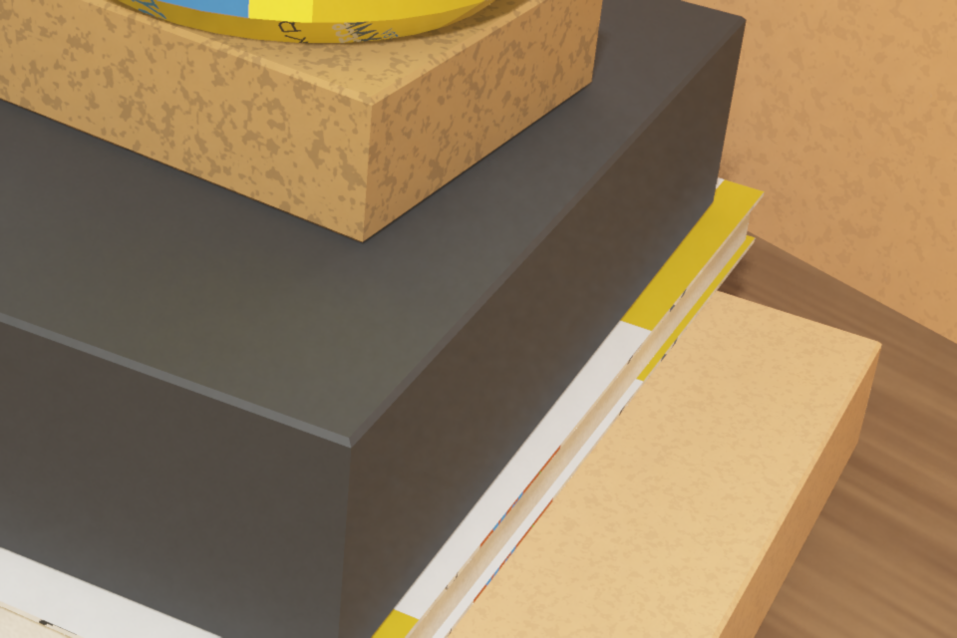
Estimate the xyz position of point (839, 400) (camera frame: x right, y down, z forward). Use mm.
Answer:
(68, 15, 352)

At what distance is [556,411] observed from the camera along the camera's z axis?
31.9 centimetres

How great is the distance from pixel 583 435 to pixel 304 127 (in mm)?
85

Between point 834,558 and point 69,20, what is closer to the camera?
point 69,20

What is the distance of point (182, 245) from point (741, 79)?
204 millimetres

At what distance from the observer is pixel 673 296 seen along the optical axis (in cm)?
35.4

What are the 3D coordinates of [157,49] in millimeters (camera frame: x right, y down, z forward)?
(-48, -40, 281)

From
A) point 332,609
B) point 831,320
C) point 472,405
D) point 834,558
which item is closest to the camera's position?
point 332,609

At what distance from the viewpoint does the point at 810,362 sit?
1.186 feet

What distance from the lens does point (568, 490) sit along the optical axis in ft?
1.052

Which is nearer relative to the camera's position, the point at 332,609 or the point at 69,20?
the point at 332,609

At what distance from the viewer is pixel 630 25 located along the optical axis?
35.4cm

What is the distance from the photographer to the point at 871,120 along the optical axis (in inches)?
16.47

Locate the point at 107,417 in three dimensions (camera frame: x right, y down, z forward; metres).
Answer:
(-0.050, 0.013, 0.253)

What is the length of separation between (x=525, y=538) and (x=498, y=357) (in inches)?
1.60

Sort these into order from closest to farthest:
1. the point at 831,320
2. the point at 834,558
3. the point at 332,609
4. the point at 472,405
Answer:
the point at 332,609 → the point at 472,405 → the point at 834,558 → the point at 831,320

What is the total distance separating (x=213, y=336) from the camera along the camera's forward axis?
25.3cm

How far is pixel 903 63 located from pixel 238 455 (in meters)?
0.216

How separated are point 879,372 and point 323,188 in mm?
175

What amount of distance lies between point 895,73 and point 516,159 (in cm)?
13.8

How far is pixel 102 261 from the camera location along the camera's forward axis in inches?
10.50

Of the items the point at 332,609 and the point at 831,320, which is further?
the point at 831,320

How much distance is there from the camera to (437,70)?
0.278 m
